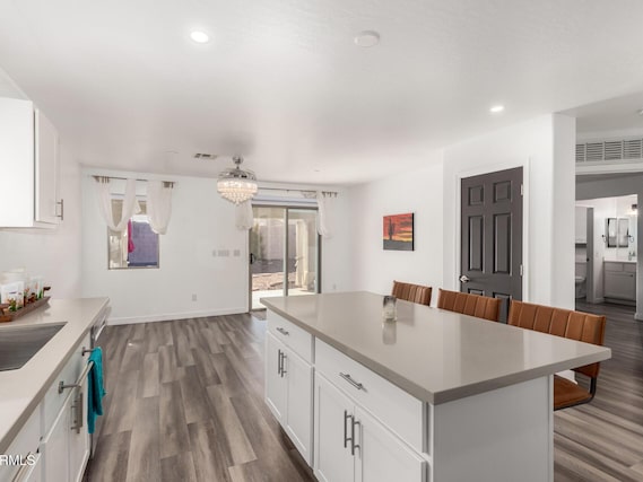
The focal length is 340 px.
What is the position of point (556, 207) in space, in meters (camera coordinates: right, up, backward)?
(2.08, 0.30, -3.03)

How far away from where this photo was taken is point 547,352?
142 cm

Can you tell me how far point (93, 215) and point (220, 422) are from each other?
4320 millimetres

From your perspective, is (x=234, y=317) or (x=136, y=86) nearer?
(x=136, y=86)

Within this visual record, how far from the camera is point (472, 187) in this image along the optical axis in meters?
3.80

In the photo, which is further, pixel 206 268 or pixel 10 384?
pixel 206 268

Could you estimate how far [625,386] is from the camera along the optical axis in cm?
319

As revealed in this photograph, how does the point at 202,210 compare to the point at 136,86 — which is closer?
the point at 136,86

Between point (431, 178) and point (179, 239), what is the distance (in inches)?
168

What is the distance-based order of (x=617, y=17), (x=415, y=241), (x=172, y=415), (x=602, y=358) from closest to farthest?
(x=602, y=358) → (x=617, y=17) → (x=172, y=415) → (x=415, y=241)

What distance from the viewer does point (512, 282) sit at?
11.1ft

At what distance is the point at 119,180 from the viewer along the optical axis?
5.39 m

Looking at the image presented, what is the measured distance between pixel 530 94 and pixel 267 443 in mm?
3199

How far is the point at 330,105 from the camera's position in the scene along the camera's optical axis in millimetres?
2808

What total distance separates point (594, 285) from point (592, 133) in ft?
17.0

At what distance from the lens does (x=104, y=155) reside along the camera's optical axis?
4.40m

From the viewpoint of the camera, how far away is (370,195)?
6719 millimetres

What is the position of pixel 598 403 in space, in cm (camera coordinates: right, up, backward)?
(229, -135, -284)

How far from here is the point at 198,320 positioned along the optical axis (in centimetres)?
576

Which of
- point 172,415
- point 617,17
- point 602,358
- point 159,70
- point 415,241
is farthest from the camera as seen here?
point 415,241

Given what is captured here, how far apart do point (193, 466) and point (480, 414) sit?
1.77 m

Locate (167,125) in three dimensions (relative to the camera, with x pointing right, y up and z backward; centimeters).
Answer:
(-150, 112, -328)

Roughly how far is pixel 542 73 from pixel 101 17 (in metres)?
2.66
